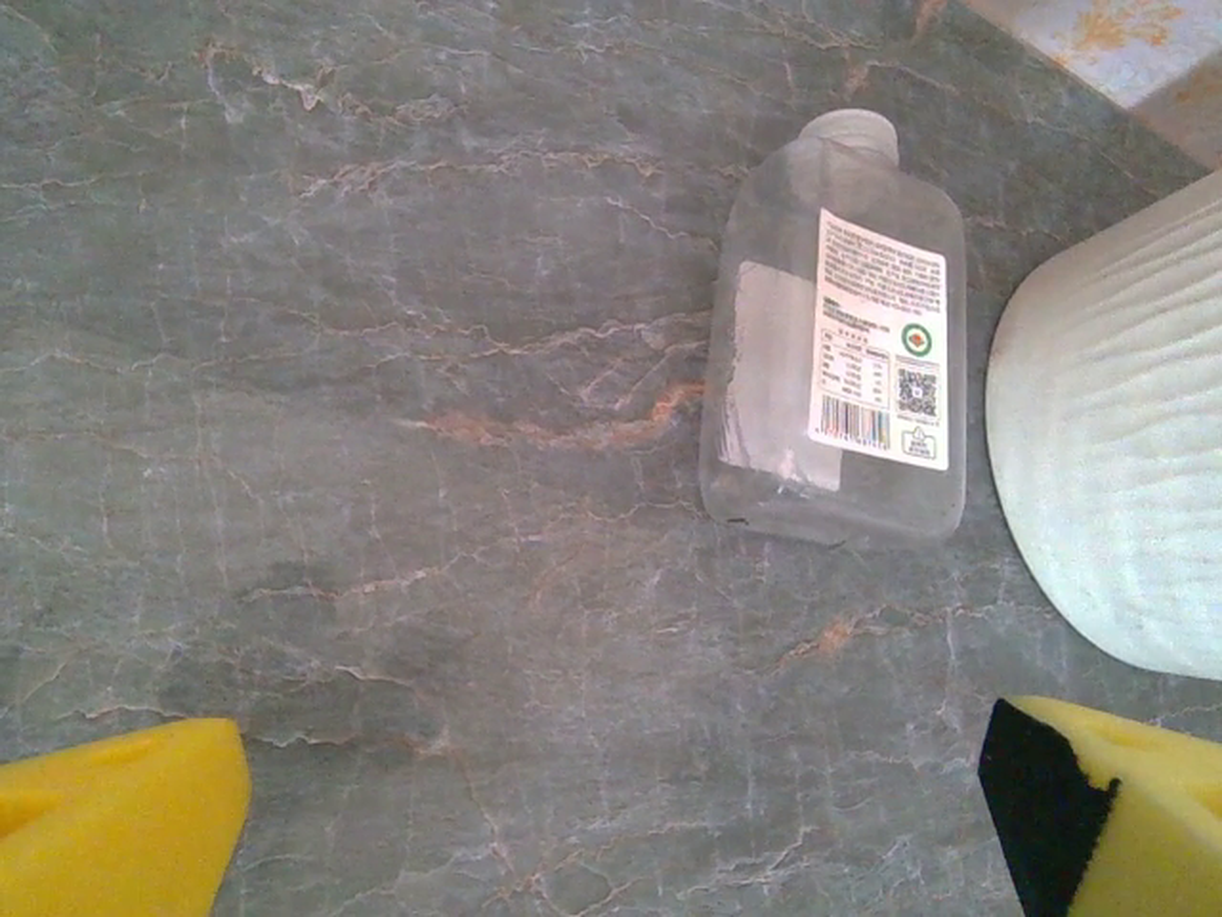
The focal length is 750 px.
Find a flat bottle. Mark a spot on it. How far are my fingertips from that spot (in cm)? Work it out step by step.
Where the fingertips would meet: at (611, 738), depth ≈ 9.4 cm
Flat bottle: at (841, 344), depth ≈ 25.5 cm
Forward = object depth - fingertip depth = 25.5 - 9.4 = 16.1 cm
Right of the fingertips ≈ 8.0 cm
Down from the fingertips ≈ -7.4 cm
Straight-line distance = sqrt(forward^2 + right^2 + down^2) = sqrt(16.1^2 + 8.0^2 + (-7.4)^2) = 19.4 cm
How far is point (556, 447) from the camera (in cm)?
26.4
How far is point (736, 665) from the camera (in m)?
0.277
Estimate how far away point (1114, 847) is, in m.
0.069
